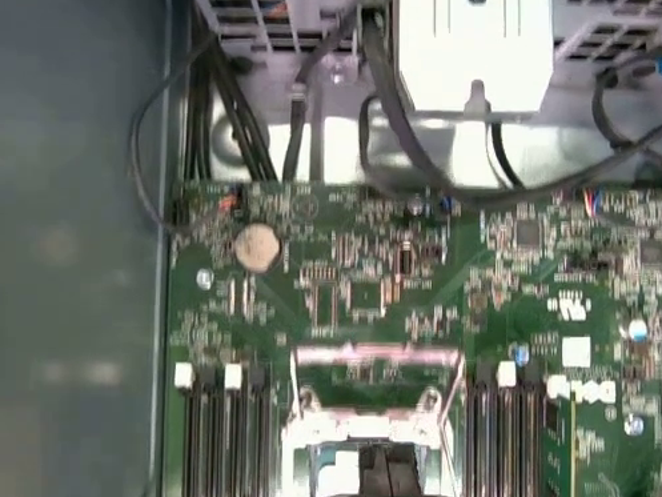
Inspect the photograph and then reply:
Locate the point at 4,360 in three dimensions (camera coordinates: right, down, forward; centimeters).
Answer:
(-7.8, 2.7, 12.9)

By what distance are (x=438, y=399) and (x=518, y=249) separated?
77 mm

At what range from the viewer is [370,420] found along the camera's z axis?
0.752 feet

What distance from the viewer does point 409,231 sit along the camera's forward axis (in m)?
0.240

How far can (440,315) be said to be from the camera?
0.238 meters

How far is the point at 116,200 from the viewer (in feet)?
0.629

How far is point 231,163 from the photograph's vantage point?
26.0cm

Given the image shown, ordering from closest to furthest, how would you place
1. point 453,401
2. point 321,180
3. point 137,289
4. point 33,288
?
1. point 33,288
2. point 137,289
3. point 453,401
4. point 321,180

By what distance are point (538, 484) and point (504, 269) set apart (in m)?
0.096

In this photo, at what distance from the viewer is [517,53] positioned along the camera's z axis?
0.160 m

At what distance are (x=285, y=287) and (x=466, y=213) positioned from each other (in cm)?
8.9

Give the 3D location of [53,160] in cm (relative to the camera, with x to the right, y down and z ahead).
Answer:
(-7.8, -2.5, 15.1)

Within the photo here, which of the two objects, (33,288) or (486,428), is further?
(486,428)

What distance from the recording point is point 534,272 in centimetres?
23.8

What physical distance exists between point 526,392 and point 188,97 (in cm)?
21.0

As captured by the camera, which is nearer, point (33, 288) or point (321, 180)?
point (33, 288)

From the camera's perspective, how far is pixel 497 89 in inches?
6.29
